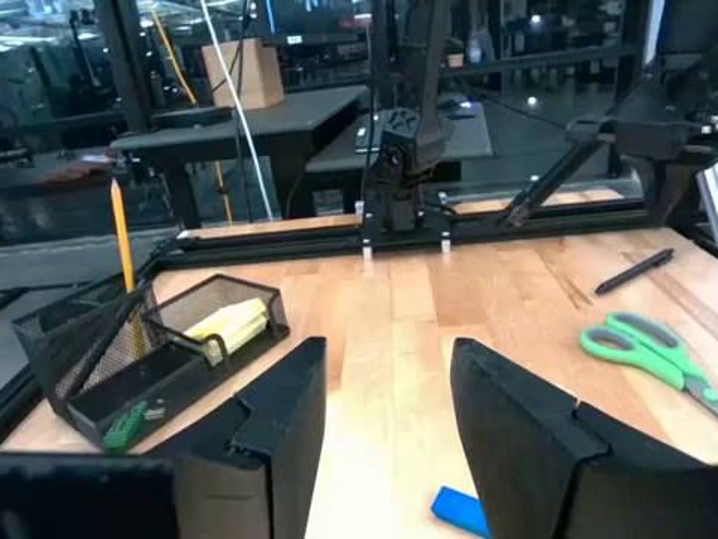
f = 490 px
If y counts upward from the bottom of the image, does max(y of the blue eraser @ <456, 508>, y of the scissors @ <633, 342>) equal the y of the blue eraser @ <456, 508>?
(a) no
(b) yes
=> a
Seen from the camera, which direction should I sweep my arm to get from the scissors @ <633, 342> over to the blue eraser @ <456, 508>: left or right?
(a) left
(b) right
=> a
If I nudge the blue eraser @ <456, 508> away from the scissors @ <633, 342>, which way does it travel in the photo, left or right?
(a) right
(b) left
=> b
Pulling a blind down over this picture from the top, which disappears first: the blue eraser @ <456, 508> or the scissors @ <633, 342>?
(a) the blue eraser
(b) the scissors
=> b
